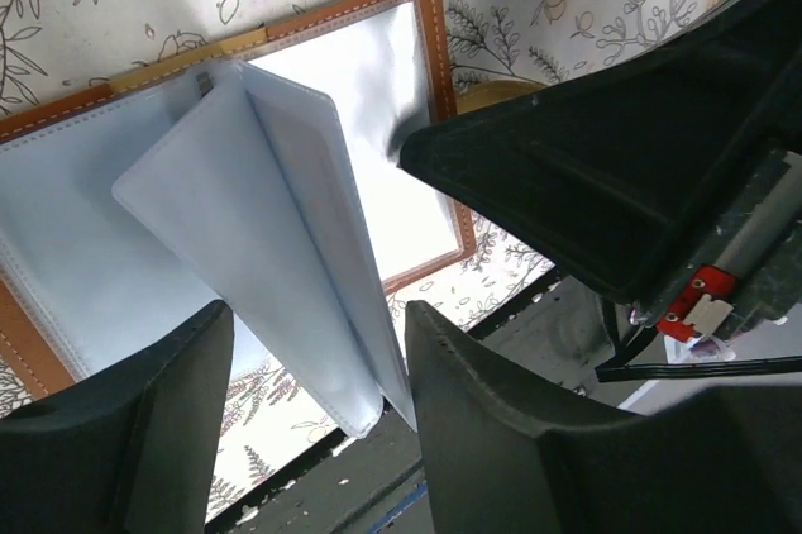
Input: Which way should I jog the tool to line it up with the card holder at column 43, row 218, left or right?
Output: left
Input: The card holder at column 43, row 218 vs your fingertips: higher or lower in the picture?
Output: higher
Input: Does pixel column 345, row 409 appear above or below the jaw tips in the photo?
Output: below
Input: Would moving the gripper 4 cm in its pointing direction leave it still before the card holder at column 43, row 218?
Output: no
